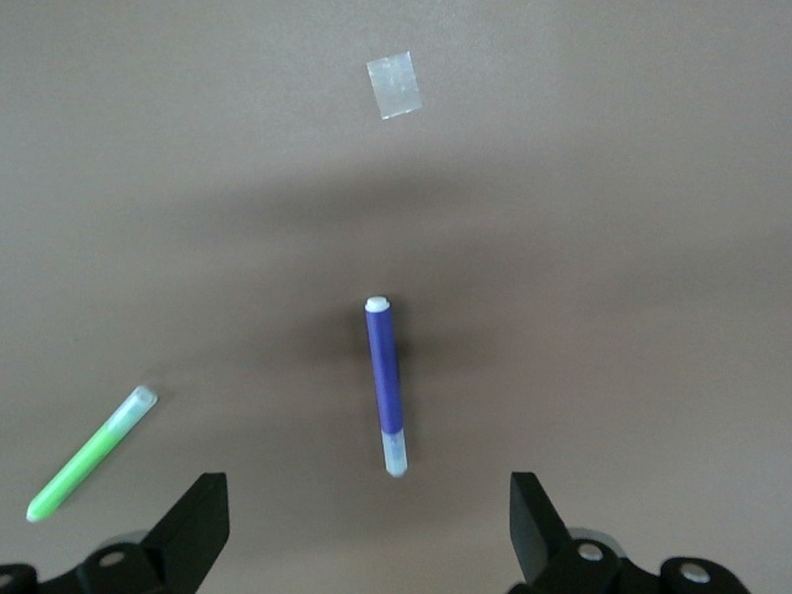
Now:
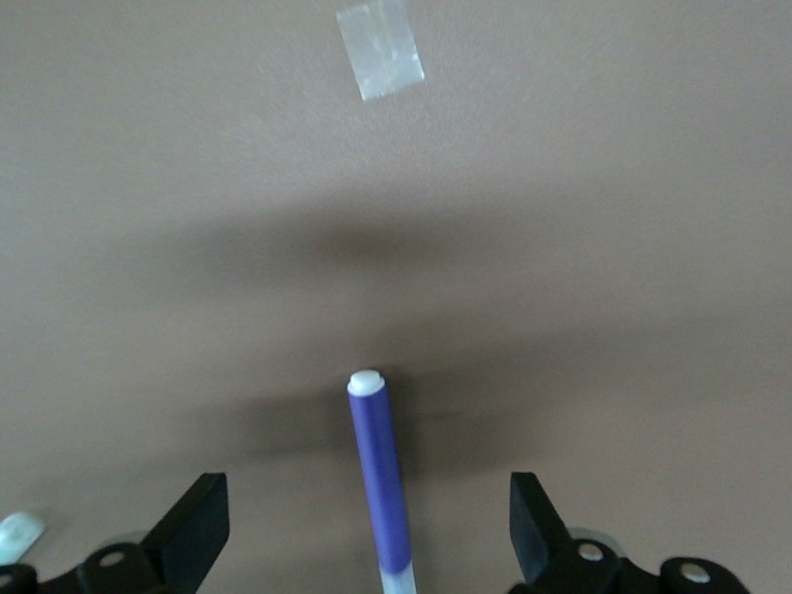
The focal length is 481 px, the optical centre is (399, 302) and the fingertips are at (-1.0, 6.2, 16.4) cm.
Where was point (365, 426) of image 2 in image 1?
[376, 332]
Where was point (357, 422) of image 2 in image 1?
[370, 328]
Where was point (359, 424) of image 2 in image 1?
[371, 330]
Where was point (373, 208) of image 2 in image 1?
[384, 187]
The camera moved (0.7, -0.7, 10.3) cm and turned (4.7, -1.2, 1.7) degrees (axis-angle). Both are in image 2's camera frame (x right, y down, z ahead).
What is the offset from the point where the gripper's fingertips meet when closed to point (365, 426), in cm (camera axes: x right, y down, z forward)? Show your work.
Same point in image 1: (376, 332)
Lens distortion: small
With the camera's turn undone = (376, 332) rotated by (-4.7, 1.2, -1.7) degrees = (387, 372)
Disparity in y = 372 - 426 = -54 px
Pixels from centre = 372 - 302 = 70 px
Depth = (focal length × move down - pixels from centre × move ahead) / disparity = (481 × (-0.7) - 70 × 10.3) / (-54) = (-336.7 - 721) / (-54) = -1057.7 / (-54) = 19.6 cm
Right of the camera = (x - centre x) × depth / focal length = (365 - 399) × 19.6 / 481 = -1.4 cm
Down from the camera = (y - centre y) × depth / focal length = (426 - 302) × 19.6 / 481 = 5.1 cm
From the fingertips = (right, down, depth) - fingertips = (-1.4, 5.1, 19.6) - (-1.0, 6.2, 16.4) = (-0.4, -1.1, 3.2) cm
Between the fingers? no
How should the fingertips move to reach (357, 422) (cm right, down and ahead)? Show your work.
Same point in image 1: (370, 328)
Lens distortion: small
With the camera's turn undone = (370, 328) rotated by (-4.7, 1.2, -1.7) degrees = (381, 368)
Disparity in y = 368 - 422 = -54 px
Pixels from centre = 368 - 302 = 66 px
Depth = (focal length × move down - pixels from centre × move ahead) / disparity = (481 × (-0.7) - 66 × 10.3) / (-54) = (-336.7 - 679.8) / (-54) = -1016.5 / (-54) = 18.8 cm
Right of the camera = (x - centre x) × depth / focal length = (357 - 399) × 18.8 / 481 = -1.6 cm
Down from the camera = (y - centre y) × depth / focal length = (422 - 302) × 18.8 / 481 = 4.7 cm
From the fingertips = (right, down, depth) - fingertips = (-1.6, 4.7, 18.8) - (-1.0, 6.2, 16.4) = (-0.6, -1.5, 2.4) cm
Between the fingers? no
